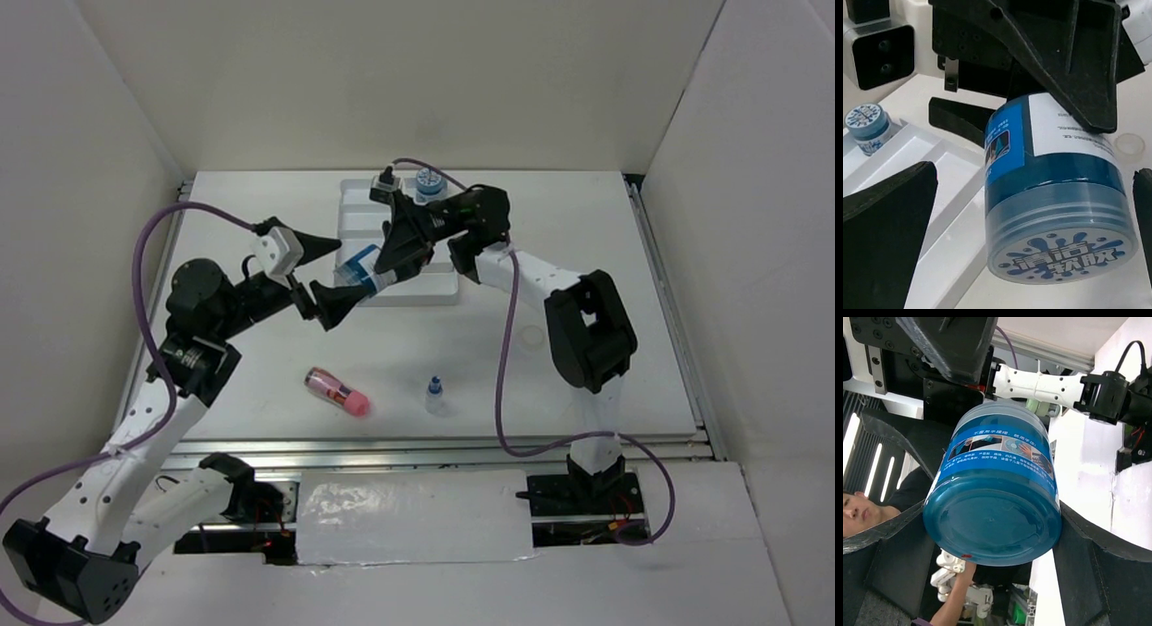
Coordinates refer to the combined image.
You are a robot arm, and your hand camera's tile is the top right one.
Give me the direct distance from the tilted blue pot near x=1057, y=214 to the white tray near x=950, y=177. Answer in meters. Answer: The distance is about 0.487 m.
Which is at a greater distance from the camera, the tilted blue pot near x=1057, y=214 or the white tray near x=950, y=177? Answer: I think the white tray.
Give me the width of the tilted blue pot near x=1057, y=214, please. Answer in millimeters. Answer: Somewhere near 59 mm.
